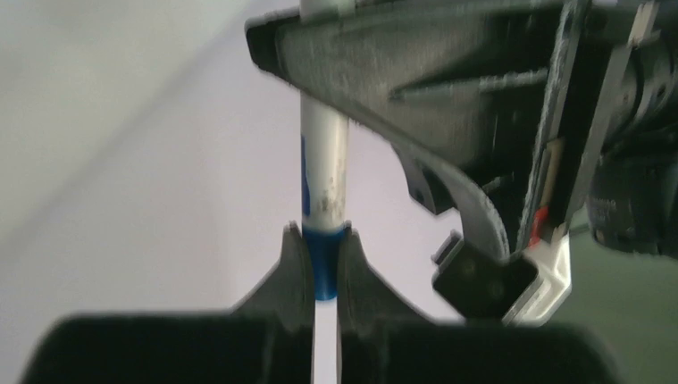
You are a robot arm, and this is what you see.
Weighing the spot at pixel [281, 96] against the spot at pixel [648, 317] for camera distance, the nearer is the spot at pixel [281, 96].
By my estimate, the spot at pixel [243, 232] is 32.4 in from the camera.
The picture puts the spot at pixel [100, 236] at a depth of 29.4 in.
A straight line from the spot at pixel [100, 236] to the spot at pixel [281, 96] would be 18.4 in long.
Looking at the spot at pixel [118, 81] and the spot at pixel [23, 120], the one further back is the spot at pixel [118, 81].
